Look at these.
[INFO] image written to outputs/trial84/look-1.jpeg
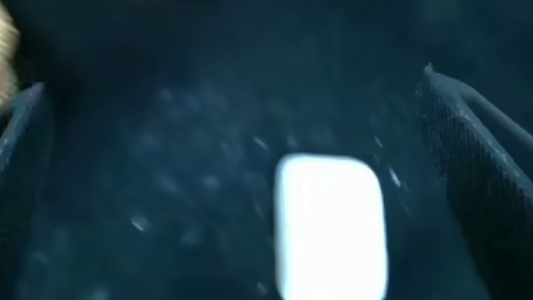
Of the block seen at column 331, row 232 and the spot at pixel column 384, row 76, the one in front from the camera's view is the block seen at column 331, row 232.
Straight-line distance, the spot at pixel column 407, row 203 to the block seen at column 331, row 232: 7.6cm.
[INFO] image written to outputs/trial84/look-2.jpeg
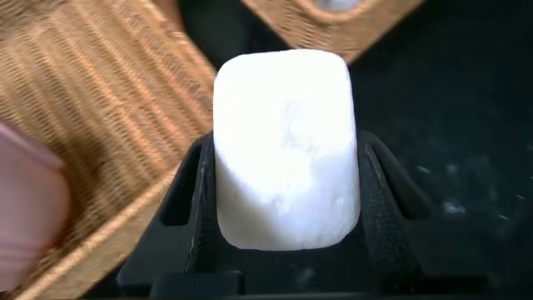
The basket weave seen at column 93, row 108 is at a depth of 26.9cm.
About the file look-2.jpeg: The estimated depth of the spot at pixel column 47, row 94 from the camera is 28.0cm.
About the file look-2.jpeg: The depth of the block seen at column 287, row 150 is 10.5cm.
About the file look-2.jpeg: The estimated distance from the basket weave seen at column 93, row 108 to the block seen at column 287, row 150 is 24.7cm.
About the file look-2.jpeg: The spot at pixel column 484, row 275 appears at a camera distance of 6.0cm.
